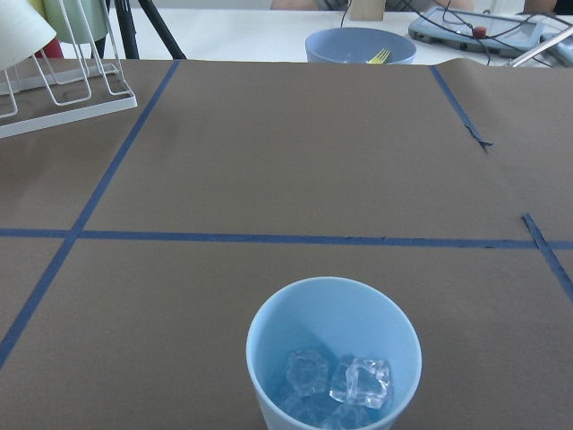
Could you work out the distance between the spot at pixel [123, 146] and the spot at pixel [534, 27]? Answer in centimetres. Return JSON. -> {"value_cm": 106.7}
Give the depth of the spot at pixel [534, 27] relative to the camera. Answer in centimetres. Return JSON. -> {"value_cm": 104.2}
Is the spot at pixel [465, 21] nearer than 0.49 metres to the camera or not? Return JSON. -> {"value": false}
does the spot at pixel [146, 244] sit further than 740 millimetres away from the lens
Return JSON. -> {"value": false}
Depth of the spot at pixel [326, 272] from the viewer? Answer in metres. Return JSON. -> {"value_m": 0.330}
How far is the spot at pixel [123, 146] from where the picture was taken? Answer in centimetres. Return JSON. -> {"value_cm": 46.9}
